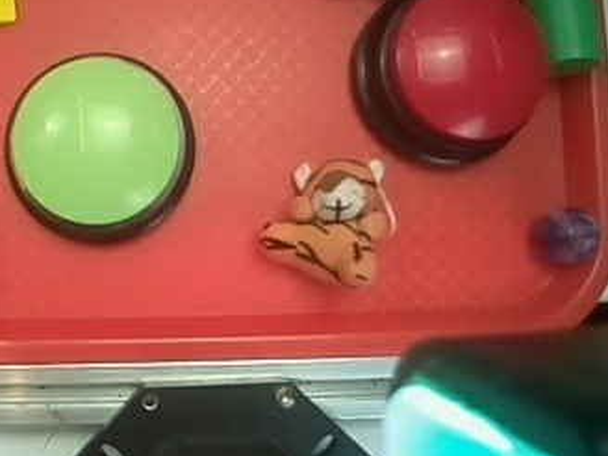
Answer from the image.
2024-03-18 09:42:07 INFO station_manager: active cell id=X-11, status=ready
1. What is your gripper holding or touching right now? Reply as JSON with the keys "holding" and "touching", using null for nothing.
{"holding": null, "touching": null}
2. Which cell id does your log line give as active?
The active cell id is X-11.
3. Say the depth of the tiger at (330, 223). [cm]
27.5
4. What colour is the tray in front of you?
The tray is red.
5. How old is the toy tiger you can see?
Can't tell from a photo.
